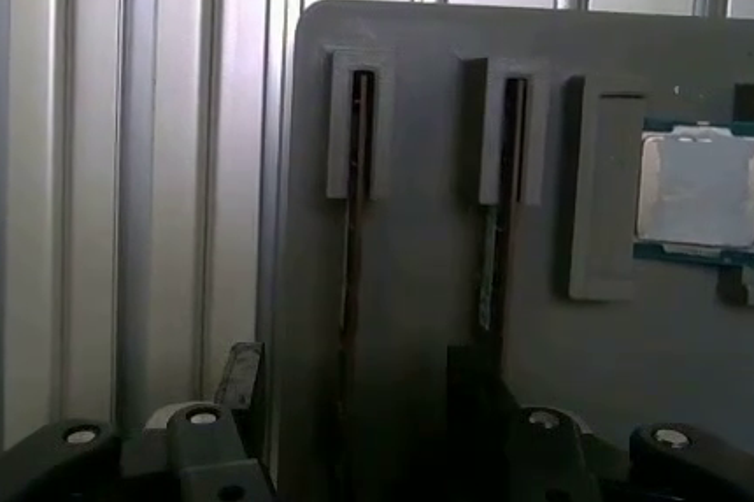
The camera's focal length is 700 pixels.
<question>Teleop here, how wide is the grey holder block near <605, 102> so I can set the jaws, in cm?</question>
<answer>1.7 centimeters</answer>
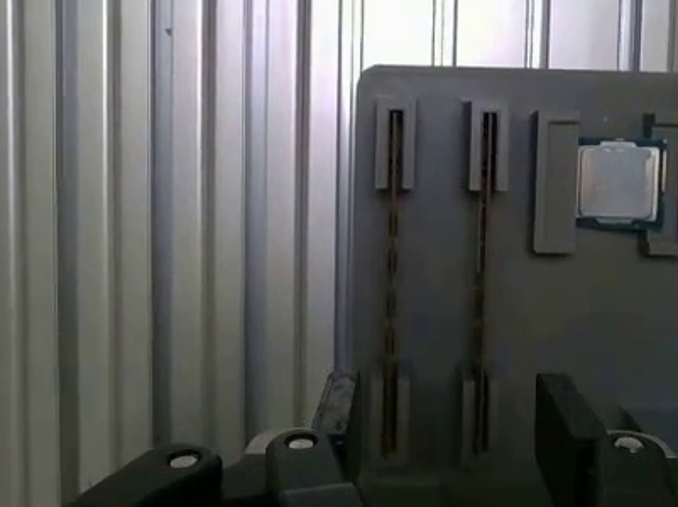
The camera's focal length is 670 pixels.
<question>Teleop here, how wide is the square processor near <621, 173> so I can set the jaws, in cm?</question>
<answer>3.3 centimeters</answer>
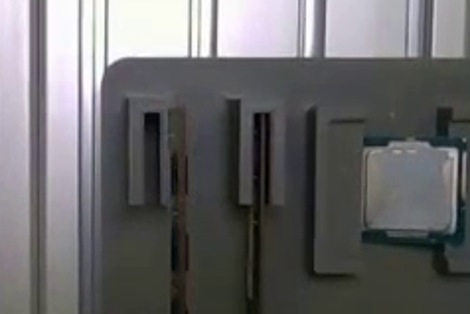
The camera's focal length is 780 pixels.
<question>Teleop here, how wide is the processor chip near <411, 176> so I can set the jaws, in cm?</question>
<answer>3.4 centimeters</answer>
